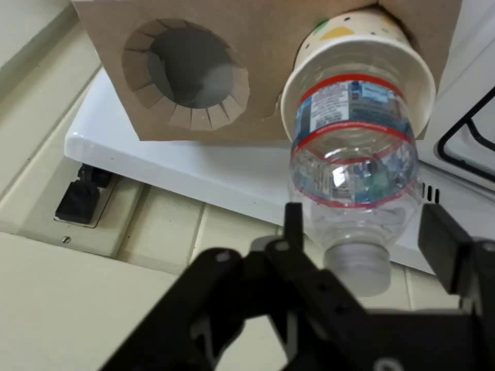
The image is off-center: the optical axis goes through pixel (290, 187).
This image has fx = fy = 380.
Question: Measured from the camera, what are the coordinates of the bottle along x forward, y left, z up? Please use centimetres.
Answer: (17.0, -2.8, 1.6)

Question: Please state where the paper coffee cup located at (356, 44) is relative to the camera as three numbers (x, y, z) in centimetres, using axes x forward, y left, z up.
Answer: (19.1, -3.3, 7.2)

